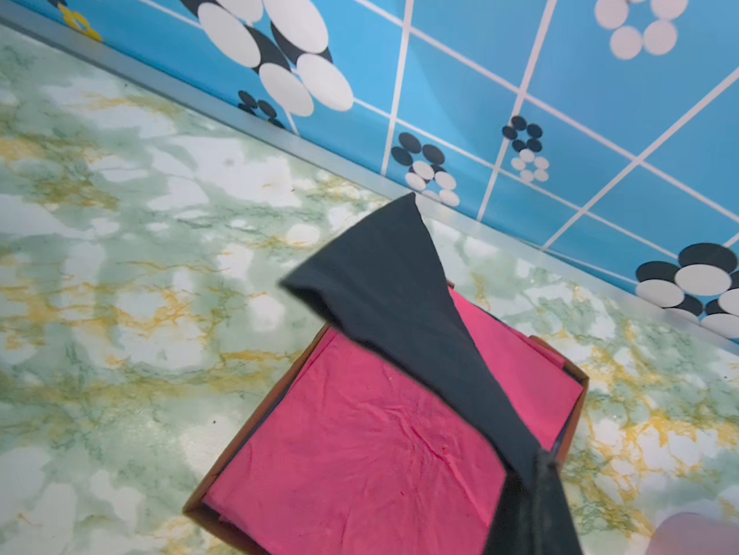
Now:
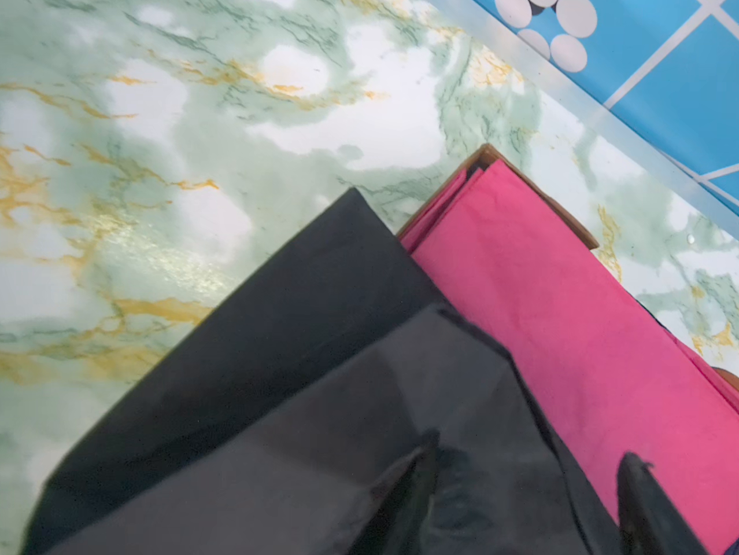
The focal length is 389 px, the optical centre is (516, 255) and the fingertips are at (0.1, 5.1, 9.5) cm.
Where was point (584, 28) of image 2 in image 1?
[451, 185]
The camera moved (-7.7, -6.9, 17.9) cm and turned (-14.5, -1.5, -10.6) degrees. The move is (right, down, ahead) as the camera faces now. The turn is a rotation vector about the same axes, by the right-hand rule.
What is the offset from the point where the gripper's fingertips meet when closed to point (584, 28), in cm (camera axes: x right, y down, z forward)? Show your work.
In image 1: (451, 185)
Lens distortion: small
Without the rotation = (451, 185) rotated by (14.5, 1.5, 10.6) degrees = (481, 66)
Parallax in x = 481 - 584 = -103 px
Pixels from centre = 481 - 516 = -35 px
Depth = (focal length * move right - pixels from centre * move ahead) / parallax = (389 * (-7.7) - (-35) * 17.9) / (-103) = (-2995.3 - (-626.5)) / (-103) = -2368.8 / (-103) = 23.0 cm
Right of the camera ≈ 4.0 cm
Down from the camera ≈ -12.6 cm
From the fingertips = (right, down, depth) - fingertips = (4.0, -12.6, 23.0) - (0.1, 5.1, 9.5) = (3.9, -17.7, 13.5) cm
Between the fingers? no
